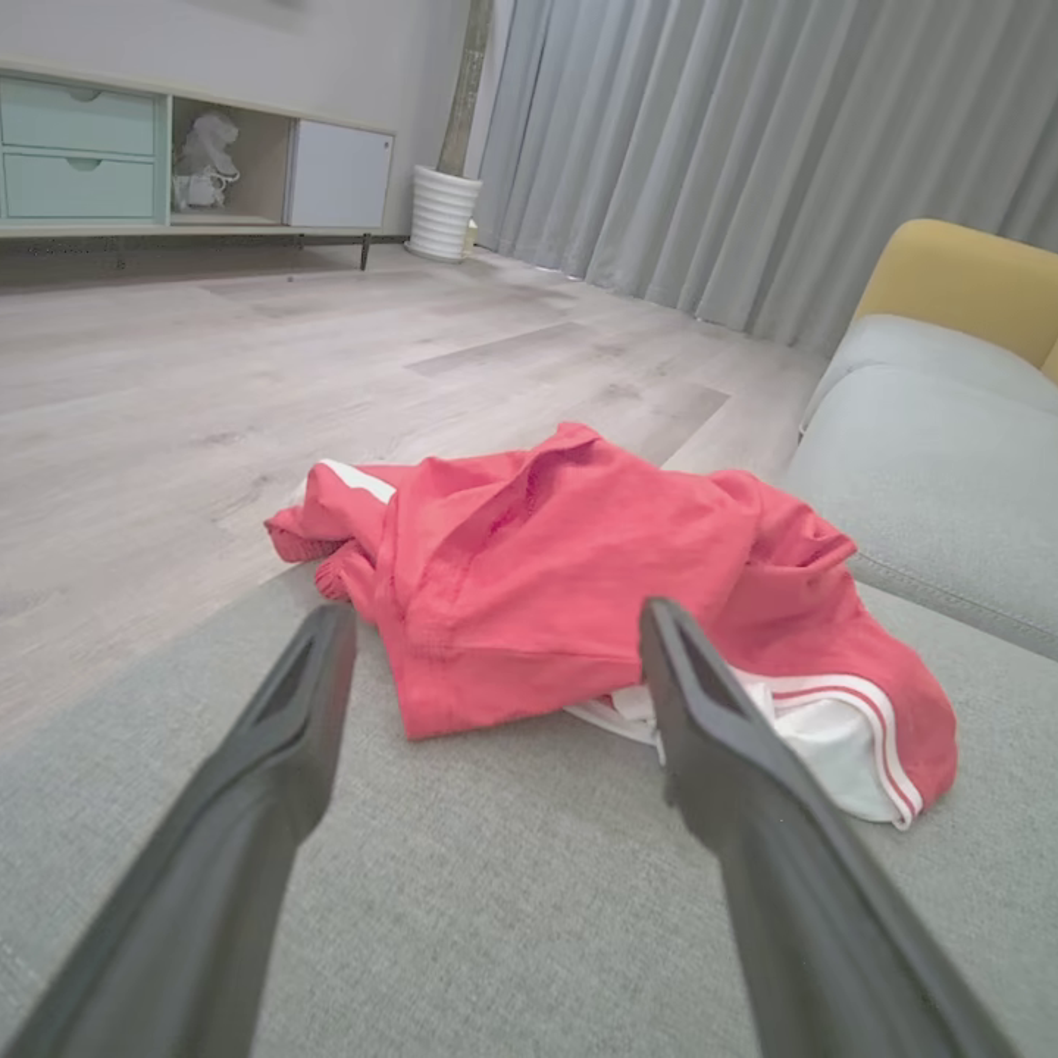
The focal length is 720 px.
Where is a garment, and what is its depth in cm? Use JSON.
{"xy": [501, 553], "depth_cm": 29.5}
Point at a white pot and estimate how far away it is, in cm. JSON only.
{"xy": [443, 193], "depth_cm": 320.3}
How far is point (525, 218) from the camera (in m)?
3.843
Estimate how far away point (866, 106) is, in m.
3.035
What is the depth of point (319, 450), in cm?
133.8
